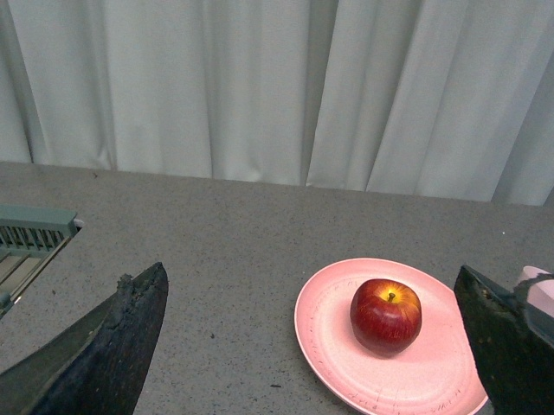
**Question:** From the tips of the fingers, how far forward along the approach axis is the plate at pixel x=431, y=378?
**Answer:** Looking down the gripper's axis, the fingertips are behind the plate by 15.3 cm.

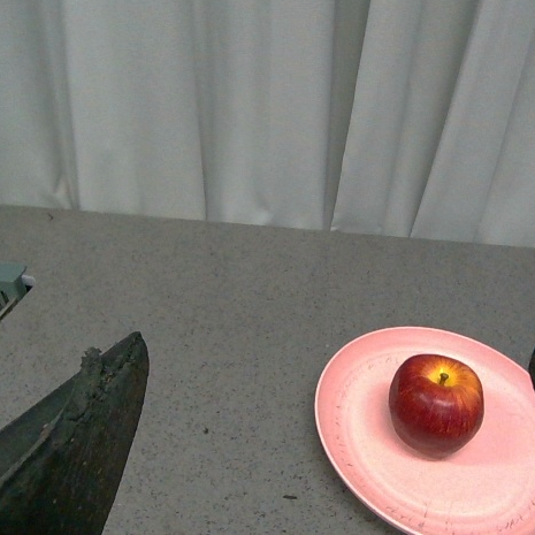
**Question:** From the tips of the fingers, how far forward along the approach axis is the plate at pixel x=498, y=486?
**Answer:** Looking down the gripper's axis, the fingertips are behind the plate by 15.3 cm.

